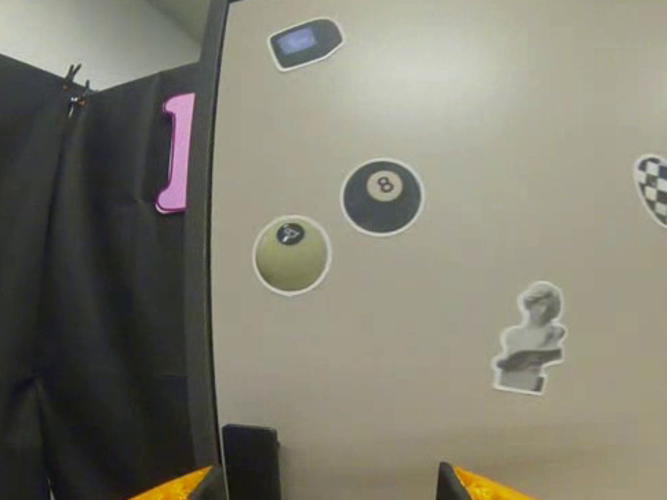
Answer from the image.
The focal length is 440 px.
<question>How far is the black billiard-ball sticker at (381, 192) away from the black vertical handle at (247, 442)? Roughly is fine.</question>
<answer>~16 centimeters.</answer>
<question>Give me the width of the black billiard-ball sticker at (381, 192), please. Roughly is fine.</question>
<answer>~4 centimeters.</answer>
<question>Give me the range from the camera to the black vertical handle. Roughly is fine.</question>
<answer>~21 centimeters.</answer>
